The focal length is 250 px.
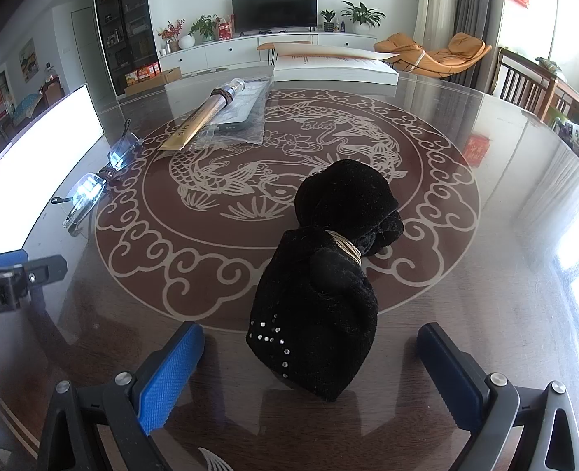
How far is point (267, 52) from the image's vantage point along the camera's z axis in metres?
2.207

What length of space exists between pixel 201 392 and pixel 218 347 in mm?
25

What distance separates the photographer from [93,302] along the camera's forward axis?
0.424ft

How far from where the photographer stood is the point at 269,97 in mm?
313

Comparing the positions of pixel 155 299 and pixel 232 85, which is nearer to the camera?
pixel 155 299

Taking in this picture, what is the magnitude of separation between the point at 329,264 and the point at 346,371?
4.2 centimetres

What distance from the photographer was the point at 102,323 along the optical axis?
120mm

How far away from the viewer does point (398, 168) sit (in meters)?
0.192

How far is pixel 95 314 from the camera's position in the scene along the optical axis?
0.406ft

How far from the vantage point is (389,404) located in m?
0.088

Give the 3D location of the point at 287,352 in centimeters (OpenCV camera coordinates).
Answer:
(-0.1, 4.3, 8.6)

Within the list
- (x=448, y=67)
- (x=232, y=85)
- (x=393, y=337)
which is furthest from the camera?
(x=448, y=67)

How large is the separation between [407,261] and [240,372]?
109mm

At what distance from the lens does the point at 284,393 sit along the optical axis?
96 millimetres

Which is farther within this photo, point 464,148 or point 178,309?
point 464,148

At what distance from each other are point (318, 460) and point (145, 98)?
24.01 inches

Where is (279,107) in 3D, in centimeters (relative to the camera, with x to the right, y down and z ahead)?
(-1.5, -15.8, 28.4)

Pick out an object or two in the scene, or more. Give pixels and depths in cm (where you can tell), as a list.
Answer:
- black velvet pouch (325, 294): 8.7 cm
- table (510, 216): 15.3 cm
- flat white box (333, 71): 34.7 cm
- clear plastic bag (243, 113)
